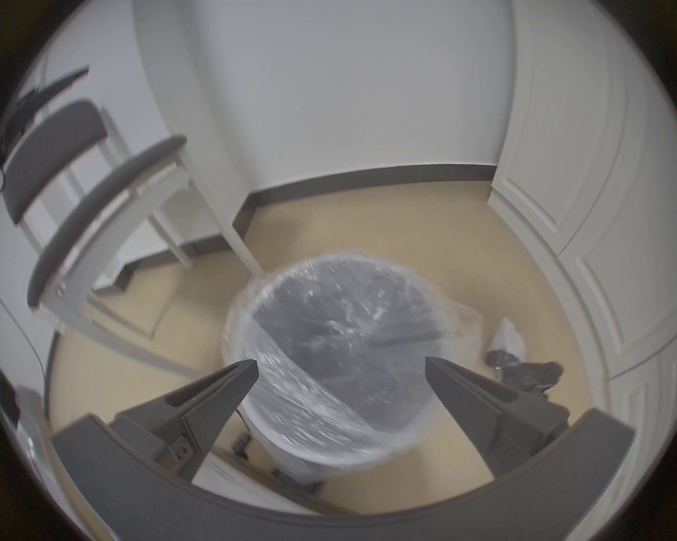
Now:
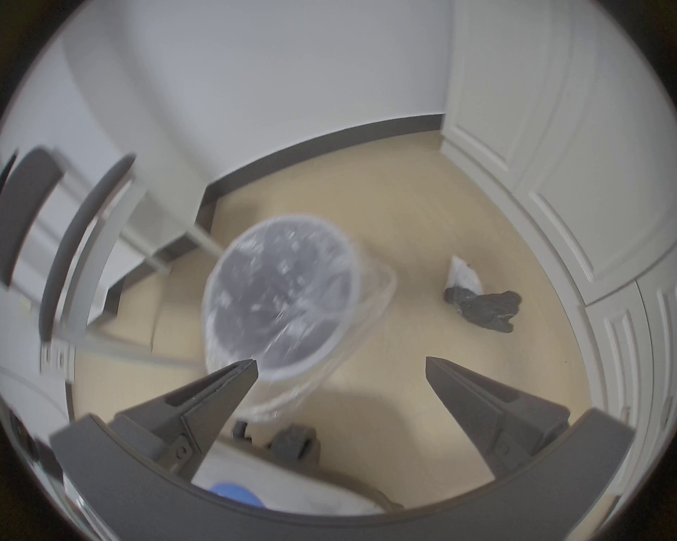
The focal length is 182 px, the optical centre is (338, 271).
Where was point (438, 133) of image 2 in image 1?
[489, 185]
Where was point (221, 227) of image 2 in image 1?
[256, 237]
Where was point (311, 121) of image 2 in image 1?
[368, 151]
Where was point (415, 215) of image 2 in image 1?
[462, 266]
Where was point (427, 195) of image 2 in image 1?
[475, 247]
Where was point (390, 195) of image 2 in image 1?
[438, 241]
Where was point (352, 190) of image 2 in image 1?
[399, 228]
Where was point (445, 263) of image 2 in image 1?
[491, 323]
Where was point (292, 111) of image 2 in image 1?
[352, 138]
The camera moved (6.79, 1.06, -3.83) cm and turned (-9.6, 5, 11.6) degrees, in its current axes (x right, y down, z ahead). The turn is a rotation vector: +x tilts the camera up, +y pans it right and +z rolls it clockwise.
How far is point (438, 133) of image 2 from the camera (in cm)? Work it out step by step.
Match in image 1: (489, 185)
Lens distortion: too large to triangulate
Estimated depth ≈ 74.0 cm
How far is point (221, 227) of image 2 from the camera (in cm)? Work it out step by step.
Match in image 1: (256, 237)
Lens distortion: too large to triangulate
Estimated depth ≈ 67.2 cm
